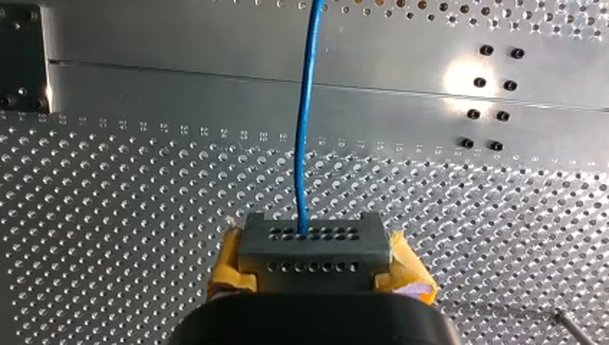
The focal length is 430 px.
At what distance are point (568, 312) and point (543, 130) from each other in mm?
222

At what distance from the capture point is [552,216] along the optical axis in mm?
466

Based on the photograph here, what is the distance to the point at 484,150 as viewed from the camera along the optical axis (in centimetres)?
44.4

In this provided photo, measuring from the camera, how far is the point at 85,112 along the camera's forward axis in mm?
431

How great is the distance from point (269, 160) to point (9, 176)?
0.889 ft

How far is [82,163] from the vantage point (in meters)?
0.446

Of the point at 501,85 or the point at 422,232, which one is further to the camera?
the point at 422,232

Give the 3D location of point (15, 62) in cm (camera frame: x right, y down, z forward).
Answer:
(-27.8, -11.7, 41.3)

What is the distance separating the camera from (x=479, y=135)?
0.440m

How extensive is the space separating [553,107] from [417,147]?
0.453 feet

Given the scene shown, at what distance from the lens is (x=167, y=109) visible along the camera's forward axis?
43.0 centimetres

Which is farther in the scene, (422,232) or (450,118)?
(422,232)

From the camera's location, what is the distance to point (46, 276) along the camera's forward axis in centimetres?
48.6

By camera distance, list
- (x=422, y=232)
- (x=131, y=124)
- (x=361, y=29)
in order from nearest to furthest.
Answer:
(x=361, y=29) → (x=131, y=124) → (x=422, y=232)

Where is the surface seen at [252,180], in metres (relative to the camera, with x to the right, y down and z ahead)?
(-0.057, -0.004, 0.453)

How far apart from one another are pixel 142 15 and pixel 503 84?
0.350 metres

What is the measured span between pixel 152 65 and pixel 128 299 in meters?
0.264

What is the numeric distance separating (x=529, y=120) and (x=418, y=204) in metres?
0.137

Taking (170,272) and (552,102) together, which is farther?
(170,272)

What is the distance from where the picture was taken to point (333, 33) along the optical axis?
409 mm

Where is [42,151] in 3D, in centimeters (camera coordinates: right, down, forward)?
(-26.9, -3.4, 44.2)

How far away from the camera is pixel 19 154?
17.45 inches

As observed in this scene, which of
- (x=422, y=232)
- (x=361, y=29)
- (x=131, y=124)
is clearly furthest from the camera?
(x=422, y=232)
